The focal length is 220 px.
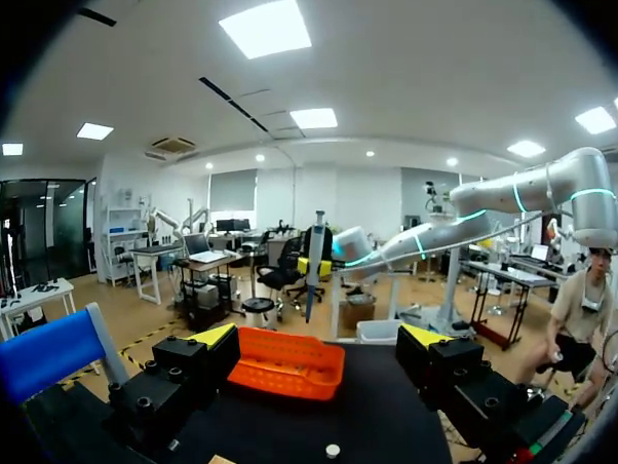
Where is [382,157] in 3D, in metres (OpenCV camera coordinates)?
(1.552, -1.616, 4.304)

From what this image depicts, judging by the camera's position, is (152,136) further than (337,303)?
Yes

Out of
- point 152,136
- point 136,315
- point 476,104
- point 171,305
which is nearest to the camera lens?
point 476,104

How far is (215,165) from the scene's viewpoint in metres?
5.049

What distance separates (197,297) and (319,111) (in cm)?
282.6

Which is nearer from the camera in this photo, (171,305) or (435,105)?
(435,105)

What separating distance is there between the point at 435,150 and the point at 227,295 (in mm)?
4172

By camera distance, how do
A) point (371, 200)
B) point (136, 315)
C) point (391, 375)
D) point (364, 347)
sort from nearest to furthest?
point (391, 375) → point (364, 347) → point (136, 315) → point (371, 200)

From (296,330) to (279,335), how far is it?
5.733ft

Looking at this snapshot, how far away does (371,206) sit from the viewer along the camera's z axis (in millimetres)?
5091

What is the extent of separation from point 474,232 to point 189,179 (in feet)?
20.991

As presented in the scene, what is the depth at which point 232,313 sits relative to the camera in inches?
94.39

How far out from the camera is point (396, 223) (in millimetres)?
4989

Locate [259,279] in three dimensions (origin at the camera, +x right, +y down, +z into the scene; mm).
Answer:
(-569, 539, 2399)

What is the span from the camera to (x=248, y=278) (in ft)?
12.920

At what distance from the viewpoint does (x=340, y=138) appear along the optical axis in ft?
11.496

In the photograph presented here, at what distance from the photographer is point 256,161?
495.0 cm

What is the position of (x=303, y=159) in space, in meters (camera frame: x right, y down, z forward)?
(-0.136, -1.675, 4.851)

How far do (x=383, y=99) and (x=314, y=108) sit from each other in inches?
35.56

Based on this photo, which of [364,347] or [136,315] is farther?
[136,315]

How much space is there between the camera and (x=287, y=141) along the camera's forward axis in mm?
3703

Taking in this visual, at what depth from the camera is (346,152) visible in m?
4.177

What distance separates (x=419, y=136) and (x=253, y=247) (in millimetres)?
3117
